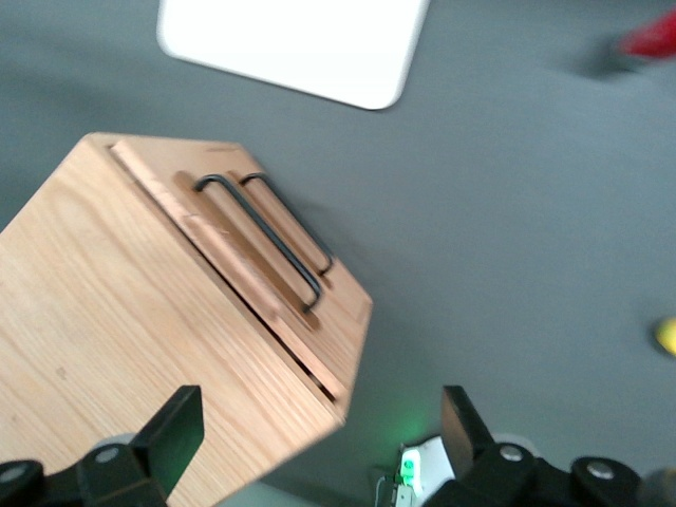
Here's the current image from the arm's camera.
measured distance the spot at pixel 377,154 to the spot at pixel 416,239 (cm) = 14.7
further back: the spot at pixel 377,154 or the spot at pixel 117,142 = spot at pixel 377,154
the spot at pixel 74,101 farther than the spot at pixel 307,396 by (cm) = 32.9
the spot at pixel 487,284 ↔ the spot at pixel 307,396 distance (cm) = 40.5
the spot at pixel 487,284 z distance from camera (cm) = 65.5
